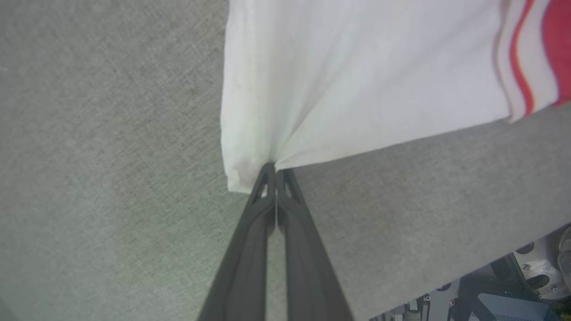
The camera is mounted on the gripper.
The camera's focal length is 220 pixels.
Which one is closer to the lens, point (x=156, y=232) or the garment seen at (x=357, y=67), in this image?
The garment seen at (x=357, y=67)
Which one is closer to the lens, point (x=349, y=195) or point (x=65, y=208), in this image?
Point (x=349, y=195)
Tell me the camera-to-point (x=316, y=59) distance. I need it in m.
0.086 m
